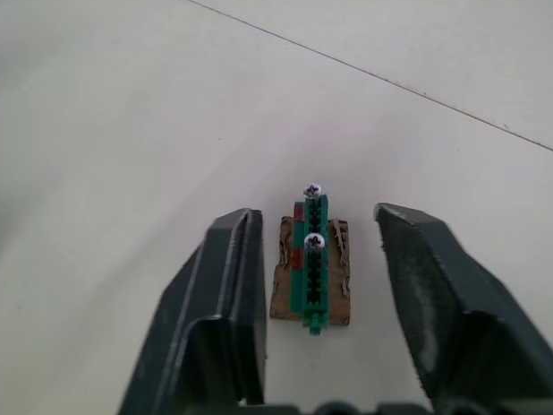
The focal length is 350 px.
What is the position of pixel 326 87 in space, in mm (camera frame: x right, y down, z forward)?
(25, -61, 179)

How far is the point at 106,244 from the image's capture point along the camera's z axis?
0.131 m

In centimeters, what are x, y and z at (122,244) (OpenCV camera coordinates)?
(-5.8, 1.4, 13.1)

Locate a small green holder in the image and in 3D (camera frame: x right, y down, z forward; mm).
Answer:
(313, 263), at (12, 17, 109)

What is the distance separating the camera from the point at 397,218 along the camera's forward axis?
0.282 ft

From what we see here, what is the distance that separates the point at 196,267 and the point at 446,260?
4.7 cm

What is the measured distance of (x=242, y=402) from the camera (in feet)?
0.240

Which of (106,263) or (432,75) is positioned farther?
(432,75)

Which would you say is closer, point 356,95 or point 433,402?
point 433,402

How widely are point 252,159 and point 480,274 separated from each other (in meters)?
0.106

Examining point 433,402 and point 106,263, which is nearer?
point 433,402

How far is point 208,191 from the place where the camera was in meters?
0.143

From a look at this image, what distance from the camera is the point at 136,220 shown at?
0.449ft

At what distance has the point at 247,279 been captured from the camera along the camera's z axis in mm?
67

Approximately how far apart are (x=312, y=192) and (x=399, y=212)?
0.123ft

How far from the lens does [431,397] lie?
6.8cm

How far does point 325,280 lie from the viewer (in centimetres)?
10.6

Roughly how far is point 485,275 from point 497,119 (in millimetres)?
132
